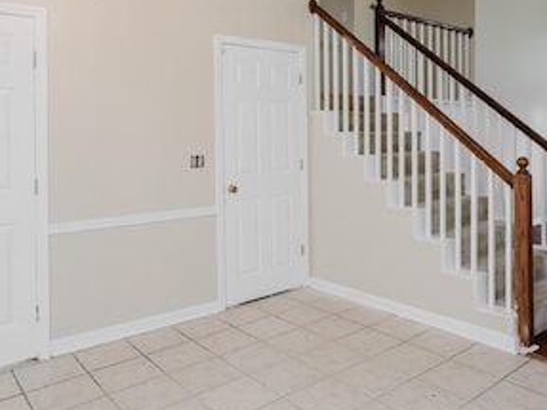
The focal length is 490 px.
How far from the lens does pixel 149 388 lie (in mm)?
2932

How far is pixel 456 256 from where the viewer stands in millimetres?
3327

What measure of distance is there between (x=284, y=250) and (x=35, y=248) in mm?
1963

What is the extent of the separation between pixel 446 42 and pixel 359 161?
2.34 metres

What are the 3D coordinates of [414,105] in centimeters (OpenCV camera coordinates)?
(116, -81, 379)

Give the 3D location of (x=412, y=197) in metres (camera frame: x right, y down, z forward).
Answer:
(1.07, -0.07, 3.61)

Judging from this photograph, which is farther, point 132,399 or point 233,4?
point 233,4

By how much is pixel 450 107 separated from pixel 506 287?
8.03ft

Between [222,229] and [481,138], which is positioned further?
[481,138]

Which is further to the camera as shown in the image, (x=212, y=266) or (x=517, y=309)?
(x=212, y=266)

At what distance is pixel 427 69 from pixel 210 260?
9.67ft

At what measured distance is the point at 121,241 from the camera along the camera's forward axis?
3.55 meters

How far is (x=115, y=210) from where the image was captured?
350 cm

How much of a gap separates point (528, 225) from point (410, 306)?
1.13 meters

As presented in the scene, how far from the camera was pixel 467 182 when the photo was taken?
487 centimetres

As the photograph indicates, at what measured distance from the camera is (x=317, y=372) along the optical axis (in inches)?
117

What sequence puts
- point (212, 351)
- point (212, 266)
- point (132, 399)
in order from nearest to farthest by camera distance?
point (132, 399), point (212, 351), point (212, 266)

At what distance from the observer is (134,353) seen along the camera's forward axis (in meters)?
3.39

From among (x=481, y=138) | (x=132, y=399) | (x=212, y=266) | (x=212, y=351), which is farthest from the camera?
(x=481, y=138)

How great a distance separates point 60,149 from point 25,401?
4.75 feet

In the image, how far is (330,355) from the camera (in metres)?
3.18

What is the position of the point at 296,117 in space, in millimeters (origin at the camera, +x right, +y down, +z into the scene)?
(227, -804, 4315)

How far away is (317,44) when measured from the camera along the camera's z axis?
4.33 m
